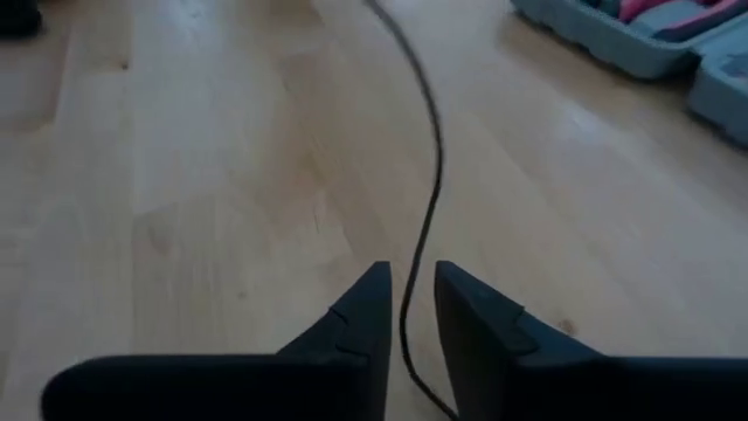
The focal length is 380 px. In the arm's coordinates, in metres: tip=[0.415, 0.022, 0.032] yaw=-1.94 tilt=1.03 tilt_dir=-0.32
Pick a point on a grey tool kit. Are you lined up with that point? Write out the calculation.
Grey tool kit: at (679, 40)
Going straight down, the gripper lands at: (412, 323)
Gap right in the picture ≈ 0.146 m
Gap up in the picture ≈ 0.138 m
Picture right, in the arm's axes = (cos(yaw), sin(yaw)) = (cos(-1.94), sin(-1.94)) = (-0.361, -0.933)
Picture up, in the arm's axes = (-sin(yaw), cos(yaw)) = (0.933, -0.361)
Move = gap right × picture right + gap up × picture up = 0.146 × (-0.361, -0.933) + 0.138 × (0.933, -0.361) = (0.076, -0.186) m
Target = tip + move = (0.415, 0.022) + (0.076, -0.186) = (0.491, -0.164) m
Distance to move = √(0.076² + (-0.186)²) = 0.201 m
Lined up (within 0.02 m)? 0.201 ≥ 0.02, so no
